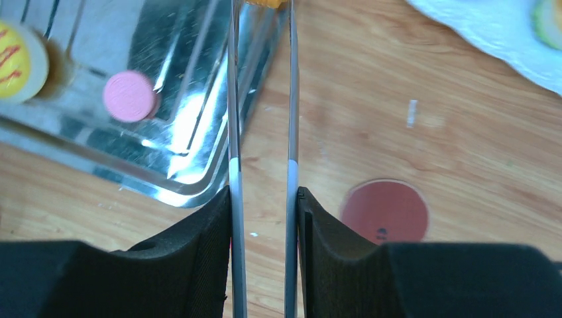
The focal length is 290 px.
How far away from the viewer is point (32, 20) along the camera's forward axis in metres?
0.251

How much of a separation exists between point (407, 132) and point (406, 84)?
0.044m

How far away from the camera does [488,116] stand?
10.43 inches

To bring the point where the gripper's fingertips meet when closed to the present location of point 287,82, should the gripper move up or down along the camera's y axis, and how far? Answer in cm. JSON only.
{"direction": "up", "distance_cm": 8.8}

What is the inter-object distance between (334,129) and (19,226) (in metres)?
0.315

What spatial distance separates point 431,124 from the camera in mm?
265

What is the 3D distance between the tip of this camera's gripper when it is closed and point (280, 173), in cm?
12.0

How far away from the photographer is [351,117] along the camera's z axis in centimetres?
26.4

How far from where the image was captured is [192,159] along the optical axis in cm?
26.6

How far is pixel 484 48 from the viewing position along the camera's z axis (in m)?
0.239

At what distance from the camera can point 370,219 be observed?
0.274m

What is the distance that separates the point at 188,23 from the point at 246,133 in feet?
0.361

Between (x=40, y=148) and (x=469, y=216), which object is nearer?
(x=40, y=148)

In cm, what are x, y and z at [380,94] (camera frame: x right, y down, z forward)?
(9.4, -5.8, 26.2)

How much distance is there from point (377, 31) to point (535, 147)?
18.7 cm

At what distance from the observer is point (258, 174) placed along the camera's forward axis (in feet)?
0.882

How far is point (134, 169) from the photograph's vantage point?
264 millimetres

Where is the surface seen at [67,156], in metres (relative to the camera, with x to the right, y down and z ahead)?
(-0.192, -0.001, 0.257)

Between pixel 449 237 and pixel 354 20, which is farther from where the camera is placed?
pixel 449 237

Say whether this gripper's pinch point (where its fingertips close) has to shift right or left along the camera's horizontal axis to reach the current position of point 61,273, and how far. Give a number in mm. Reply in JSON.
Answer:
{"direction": "left", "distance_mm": 20}

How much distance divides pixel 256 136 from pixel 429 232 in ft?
0.630

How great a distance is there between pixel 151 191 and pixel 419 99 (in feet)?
0.858

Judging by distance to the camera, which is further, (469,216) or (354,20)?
(469,216)

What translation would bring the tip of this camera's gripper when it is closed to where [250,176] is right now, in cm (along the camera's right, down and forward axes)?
(-2.1, -0.2, 12.0)

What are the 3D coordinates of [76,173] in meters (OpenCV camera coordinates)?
(-0.191, 0.015, 0.267)
